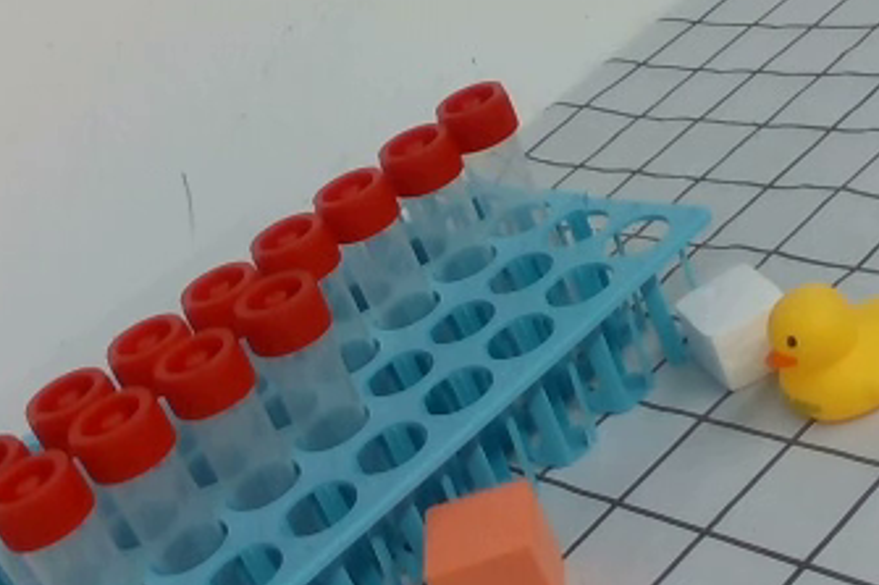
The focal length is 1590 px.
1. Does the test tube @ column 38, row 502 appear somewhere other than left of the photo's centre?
no
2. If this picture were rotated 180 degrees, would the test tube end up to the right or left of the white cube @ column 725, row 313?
right
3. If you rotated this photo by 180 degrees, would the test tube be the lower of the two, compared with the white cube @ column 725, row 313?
no
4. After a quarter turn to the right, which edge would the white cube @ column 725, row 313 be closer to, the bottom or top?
bottom
